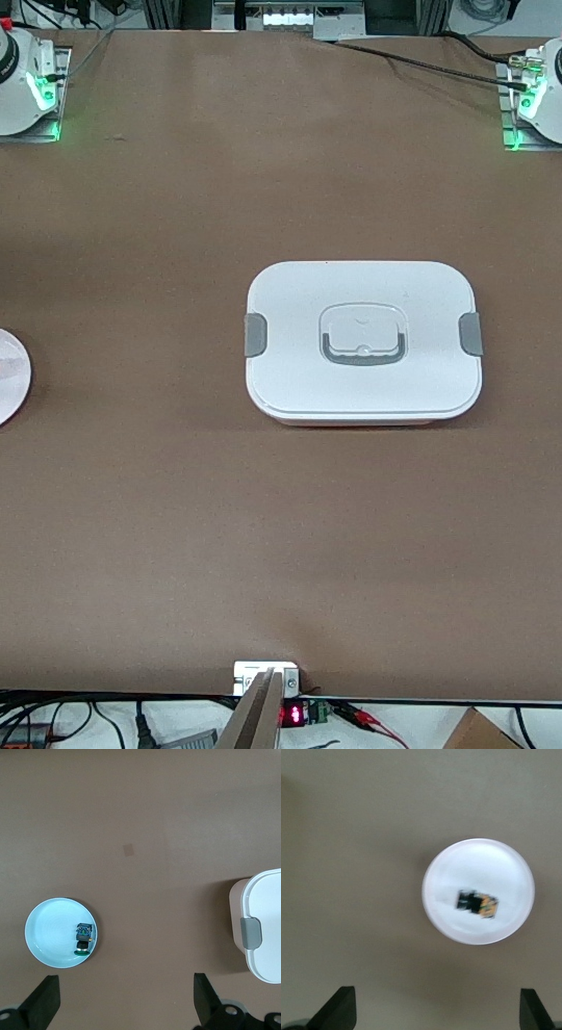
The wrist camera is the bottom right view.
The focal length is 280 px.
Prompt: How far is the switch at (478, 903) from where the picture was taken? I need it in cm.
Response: 46.2 cm, roughly.

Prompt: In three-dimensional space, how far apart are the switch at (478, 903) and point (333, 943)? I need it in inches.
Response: The distance is about 11.5 in.

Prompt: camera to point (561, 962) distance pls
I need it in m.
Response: Somewhere near 0.482 m.

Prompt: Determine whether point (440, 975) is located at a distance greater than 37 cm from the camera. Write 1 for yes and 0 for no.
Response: 1

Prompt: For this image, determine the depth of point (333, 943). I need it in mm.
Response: It's 563 mm away.

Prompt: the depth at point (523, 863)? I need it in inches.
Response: 17.3 in.

